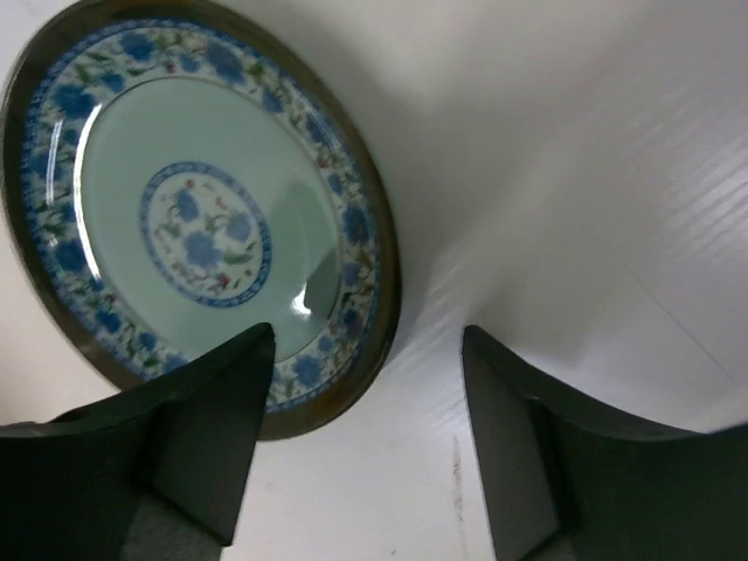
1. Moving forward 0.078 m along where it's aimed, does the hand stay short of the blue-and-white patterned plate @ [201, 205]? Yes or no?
no
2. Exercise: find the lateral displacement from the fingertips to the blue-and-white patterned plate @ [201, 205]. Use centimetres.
left by 5.7 cm
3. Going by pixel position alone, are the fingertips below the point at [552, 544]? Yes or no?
no
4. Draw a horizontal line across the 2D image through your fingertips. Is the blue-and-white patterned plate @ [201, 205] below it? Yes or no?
no
